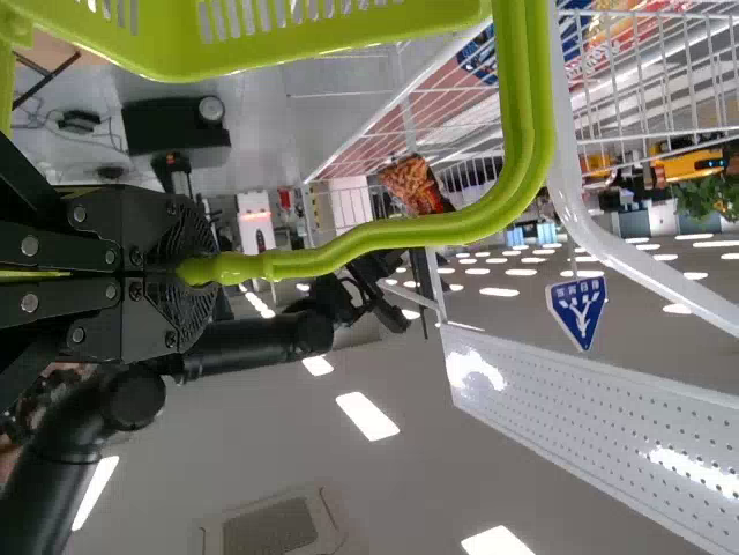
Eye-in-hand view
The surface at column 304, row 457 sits 3.70 meters from the camera.
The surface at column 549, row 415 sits 0.71 meters from the camera.
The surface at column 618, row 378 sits 0.56 meters from the camera.
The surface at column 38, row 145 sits 3.13 meters from the camera.
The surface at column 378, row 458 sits 3.53 meters from the camera.
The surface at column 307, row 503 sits 3.04 meters from the camera.
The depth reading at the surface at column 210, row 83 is 2.66 meters.
